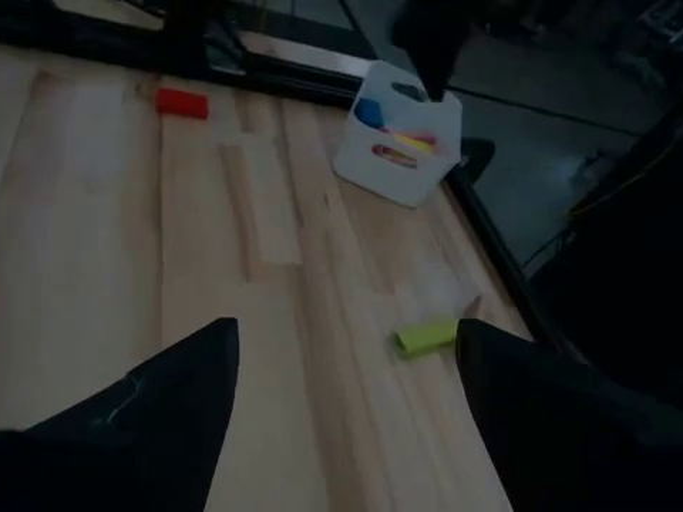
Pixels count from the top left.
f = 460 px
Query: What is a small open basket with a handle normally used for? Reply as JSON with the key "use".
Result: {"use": "holding and carrying small items"}
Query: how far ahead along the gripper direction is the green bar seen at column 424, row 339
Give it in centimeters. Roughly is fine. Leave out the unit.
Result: 28
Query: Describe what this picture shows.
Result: A dim view of a wooden tabletop with a red object, a green object and a white basket holding colorful items, with dark gripper fingers in the foreground.
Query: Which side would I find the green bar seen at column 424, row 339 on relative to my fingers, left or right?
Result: right
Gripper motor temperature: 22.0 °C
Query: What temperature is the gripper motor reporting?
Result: The gripper motor is reporting 22.0 °C.
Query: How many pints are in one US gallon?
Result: Eight pints
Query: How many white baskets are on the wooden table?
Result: One basket
